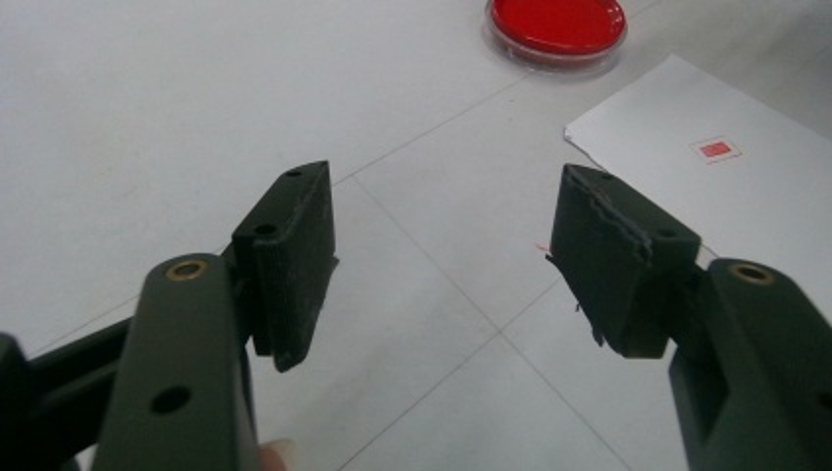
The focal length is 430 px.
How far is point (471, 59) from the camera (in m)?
0.238
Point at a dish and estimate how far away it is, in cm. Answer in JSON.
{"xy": [558, 24], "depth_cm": 23.6}
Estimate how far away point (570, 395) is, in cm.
14.1
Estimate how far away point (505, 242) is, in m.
0.173
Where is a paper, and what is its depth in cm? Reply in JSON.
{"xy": [725, 185], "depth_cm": 19.3}
